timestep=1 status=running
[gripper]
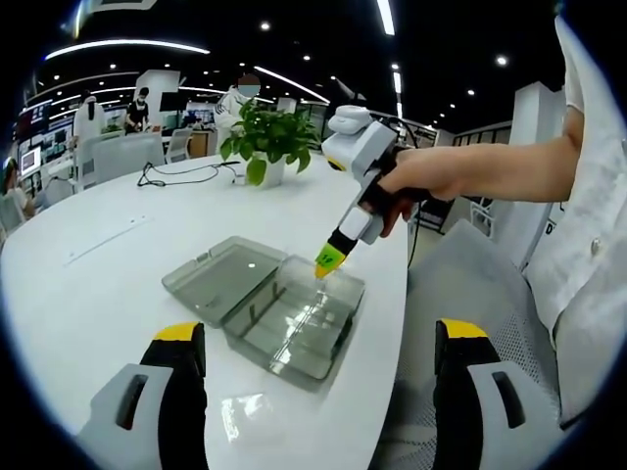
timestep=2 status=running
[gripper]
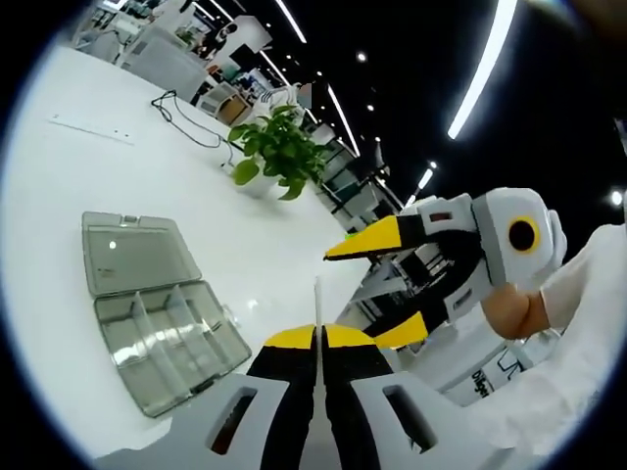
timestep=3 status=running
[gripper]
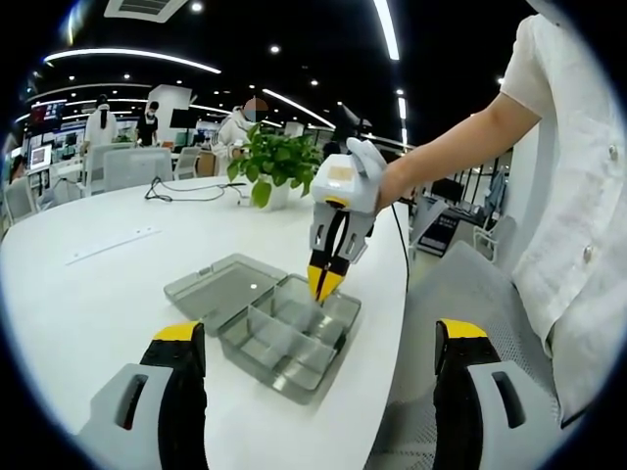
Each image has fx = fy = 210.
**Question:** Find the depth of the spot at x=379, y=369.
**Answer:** approx. 214 millimeters

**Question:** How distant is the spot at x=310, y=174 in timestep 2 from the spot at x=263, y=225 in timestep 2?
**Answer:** approx. 218 millimeters

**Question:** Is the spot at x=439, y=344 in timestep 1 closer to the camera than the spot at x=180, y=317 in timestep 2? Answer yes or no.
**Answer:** yes

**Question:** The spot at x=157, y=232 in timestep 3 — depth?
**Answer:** approx. 407 millimeters

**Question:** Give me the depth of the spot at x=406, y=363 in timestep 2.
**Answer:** approx. 2048 millimeters

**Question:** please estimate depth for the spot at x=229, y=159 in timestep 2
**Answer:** approx. 734 millimeters

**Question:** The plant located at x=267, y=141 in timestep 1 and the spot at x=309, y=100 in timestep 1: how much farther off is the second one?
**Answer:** approx. 4315 millimeters

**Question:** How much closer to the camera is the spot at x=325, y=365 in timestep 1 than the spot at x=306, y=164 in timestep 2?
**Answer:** 417 millimeters

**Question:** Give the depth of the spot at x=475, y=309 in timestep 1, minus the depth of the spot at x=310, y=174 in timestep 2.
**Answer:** -453 millimeters

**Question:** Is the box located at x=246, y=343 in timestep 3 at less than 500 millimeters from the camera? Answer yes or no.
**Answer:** yes

